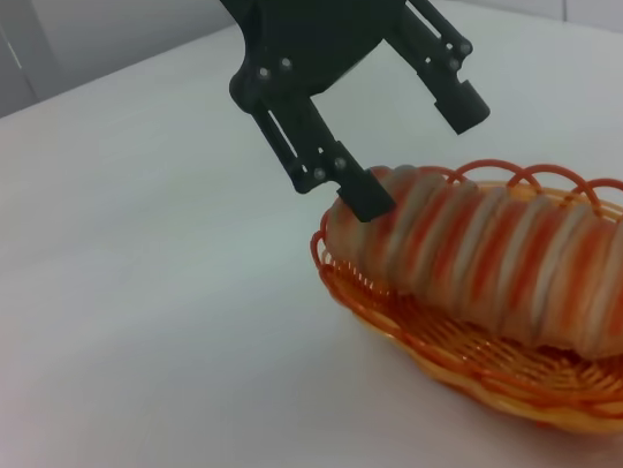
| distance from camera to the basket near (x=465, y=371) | 27.8 cm |
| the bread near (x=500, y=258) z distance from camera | 29.7 cm |
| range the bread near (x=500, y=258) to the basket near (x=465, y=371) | 5.2 cm |
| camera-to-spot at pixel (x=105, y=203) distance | 58.4 cm |
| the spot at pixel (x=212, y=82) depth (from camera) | 77.9 cm |
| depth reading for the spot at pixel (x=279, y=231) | 47.6 cm |
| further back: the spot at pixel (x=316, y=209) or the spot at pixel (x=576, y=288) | The spot at pixel (x=316, y=209) |
